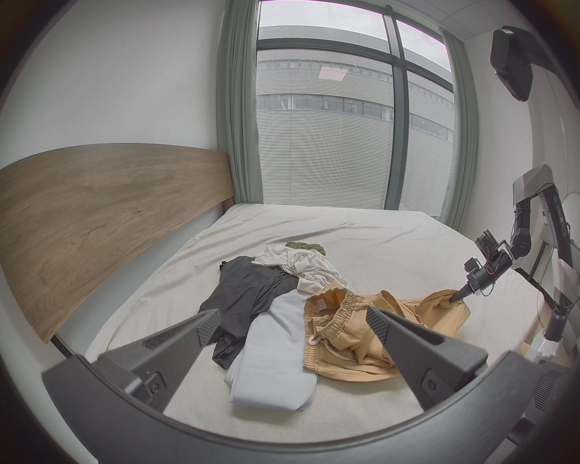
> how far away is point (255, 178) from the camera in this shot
1.33 metres
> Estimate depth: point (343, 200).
1.54 metres
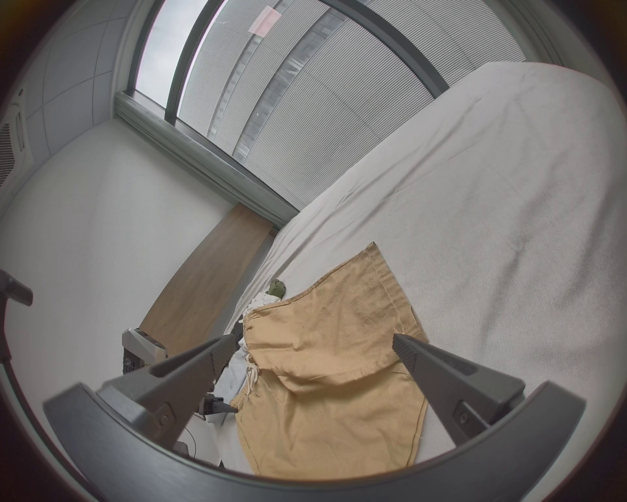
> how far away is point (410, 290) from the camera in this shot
0.22 metres
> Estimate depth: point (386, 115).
0.83 metres
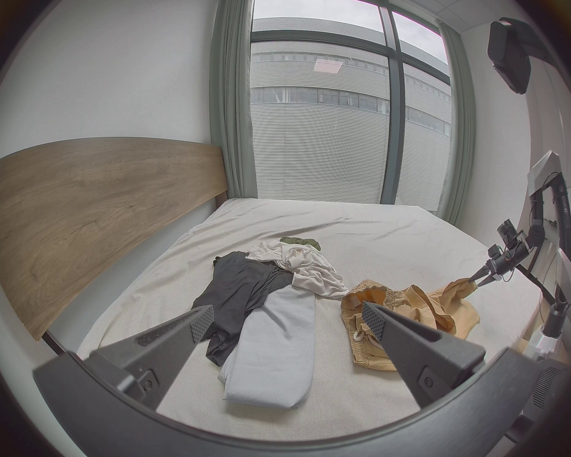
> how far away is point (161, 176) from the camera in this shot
0.58 metres
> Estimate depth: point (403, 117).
1.09 metres
